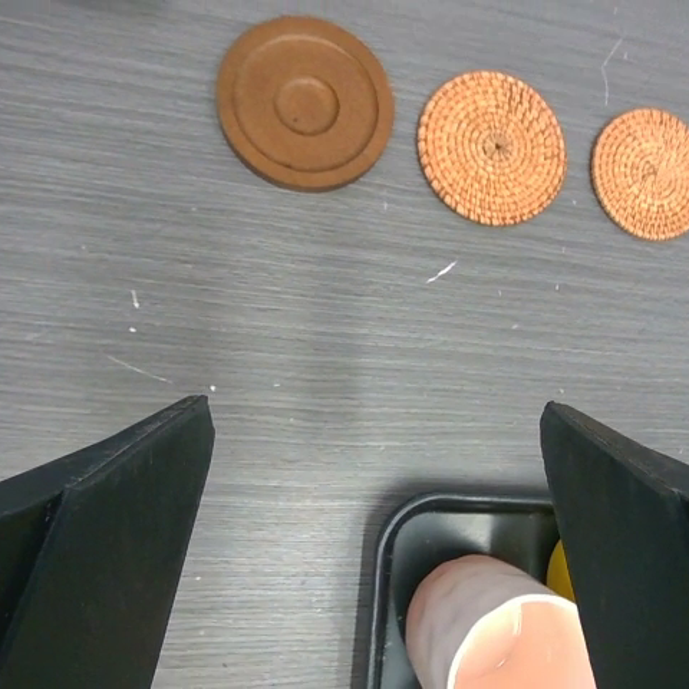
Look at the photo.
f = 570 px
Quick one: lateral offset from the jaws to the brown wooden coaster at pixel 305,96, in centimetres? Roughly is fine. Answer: 5 centimetres to the left
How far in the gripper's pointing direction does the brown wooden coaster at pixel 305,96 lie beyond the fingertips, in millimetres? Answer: 258 millimetres
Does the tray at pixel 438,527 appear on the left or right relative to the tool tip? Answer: right
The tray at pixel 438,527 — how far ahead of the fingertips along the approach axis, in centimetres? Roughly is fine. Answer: 5 centimetres
